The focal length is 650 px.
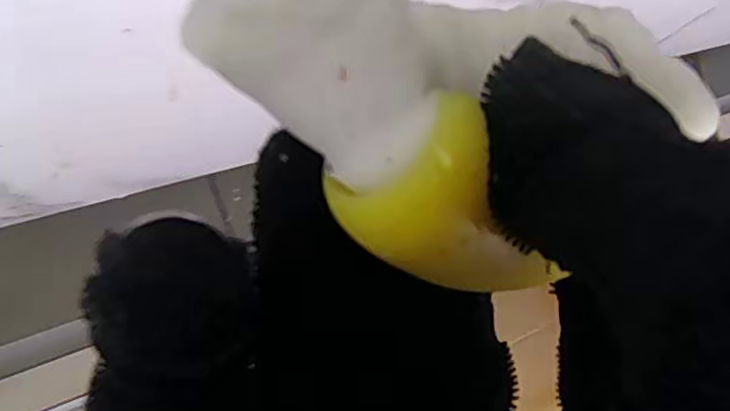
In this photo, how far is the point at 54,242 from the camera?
427 mm

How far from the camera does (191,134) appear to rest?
36.4 centimetres

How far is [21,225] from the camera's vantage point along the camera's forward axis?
16.61 inches

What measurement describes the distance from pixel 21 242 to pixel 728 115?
2.243 ft

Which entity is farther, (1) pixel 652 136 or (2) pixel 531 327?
(2) pixel 531 327

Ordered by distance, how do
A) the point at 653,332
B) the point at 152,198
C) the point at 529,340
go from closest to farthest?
the point at 653,332 < the point at 152,198 < the point at 529,340

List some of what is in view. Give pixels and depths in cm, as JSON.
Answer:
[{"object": "egg", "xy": [395, 134], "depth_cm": 8.4}]

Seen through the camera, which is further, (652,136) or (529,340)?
(529,340)

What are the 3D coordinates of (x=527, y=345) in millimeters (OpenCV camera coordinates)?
(147, 125, 562)

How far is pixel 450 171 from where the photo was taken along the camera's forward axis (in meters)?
0.08

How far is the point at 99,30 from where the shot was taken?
235mm

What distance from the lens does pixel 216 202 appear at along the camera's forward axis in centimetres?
46.6

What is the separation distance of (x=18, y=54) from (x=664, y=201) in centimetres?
23.0

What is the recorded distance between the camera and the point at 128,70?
271 millimetres

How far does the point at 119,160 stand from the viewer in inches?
14.34

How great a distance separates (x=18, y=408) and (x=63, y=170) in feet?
0.52

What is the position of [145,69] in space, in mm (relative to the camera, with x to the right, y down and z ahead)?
(-86, -53, 276)

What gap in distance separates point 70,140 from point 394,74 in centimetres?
27.2
